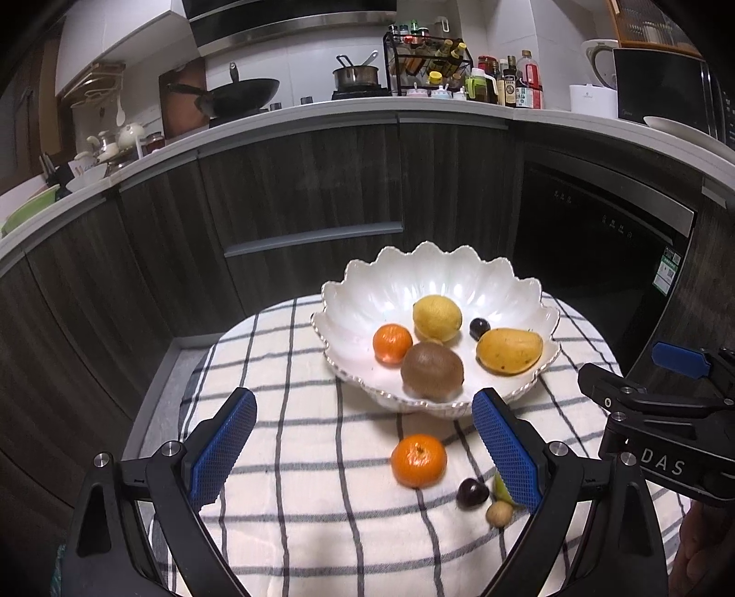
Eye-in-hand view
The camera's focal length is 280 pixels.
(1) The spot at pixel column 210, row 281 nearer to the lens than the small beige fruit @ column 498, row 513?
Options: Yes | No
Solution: No
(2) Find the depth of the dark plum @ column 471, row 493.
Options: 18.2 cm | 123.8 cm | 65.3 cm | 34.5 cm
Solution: 18.2 cm
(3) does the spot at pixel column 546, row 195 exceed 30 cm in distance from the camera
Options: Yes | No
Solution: Yes
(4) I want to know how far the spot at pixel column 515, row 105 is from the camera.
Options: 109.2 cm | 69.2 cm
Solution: 69.2 cm
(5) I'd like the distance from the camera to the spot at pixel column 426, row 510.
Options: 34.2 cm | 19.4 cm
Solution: 19.4 cm
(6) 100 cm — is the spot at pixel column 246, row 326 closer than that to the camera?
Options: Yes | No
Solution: Yes
